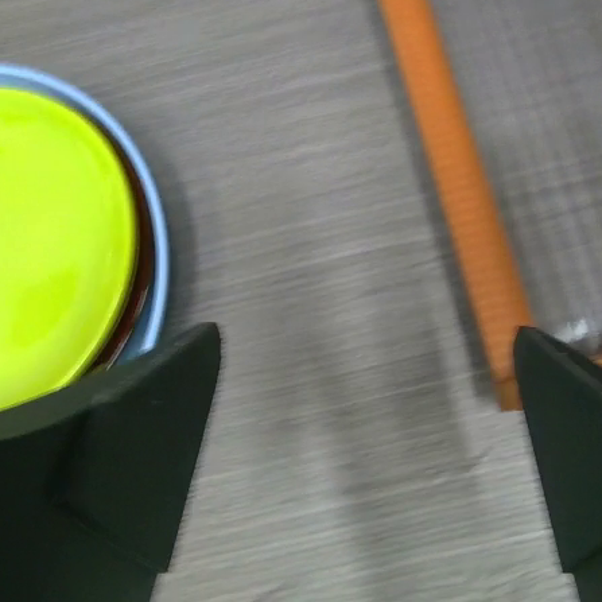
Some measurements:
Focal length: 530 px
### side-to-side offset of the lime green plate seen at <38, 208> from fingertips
left by 147 mm

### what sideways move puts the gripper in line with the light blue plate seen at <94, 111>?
left by 118 mm

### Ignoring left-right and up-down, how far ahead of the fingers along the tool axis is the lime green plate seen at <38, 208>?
91 mm

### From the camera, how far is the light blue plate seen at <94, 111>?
226 mm

